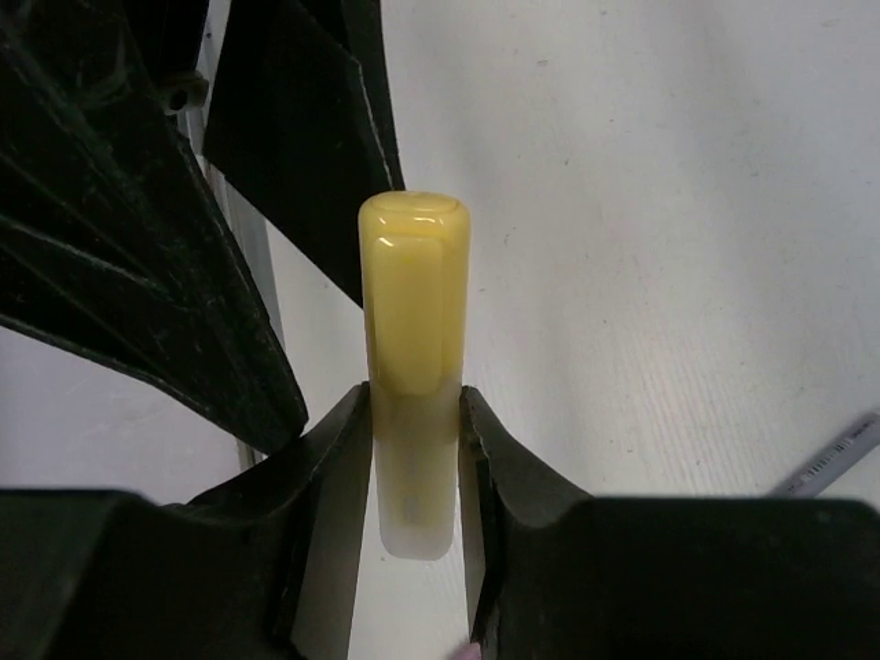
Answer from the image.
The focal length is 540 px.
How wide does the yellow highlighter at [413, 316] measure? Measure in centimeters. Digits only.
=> 2.1
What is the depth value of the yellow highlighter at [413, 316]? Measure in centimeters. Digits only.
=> 11.5
